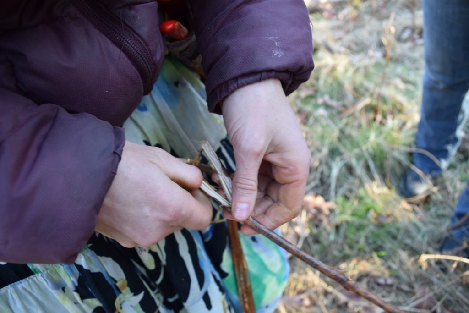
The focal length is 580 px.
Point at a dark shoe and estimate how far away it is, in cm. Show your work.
Pixel: (414, 183)
Edges: (399, 186), (431, 181)
Span in pixels = √((431 − 399)² + (186 − 181)²) = 32 px
Actual span ≈ 10.0 cm
Distance from the camera = focal length × actual span ÷ span in pixels = 580 × 10.0 ÷ 32 = 181.2 cm
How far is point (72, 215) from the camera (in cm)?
72.0
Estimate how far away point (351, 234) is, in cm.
166.5
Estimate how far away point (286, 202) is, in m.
0.942
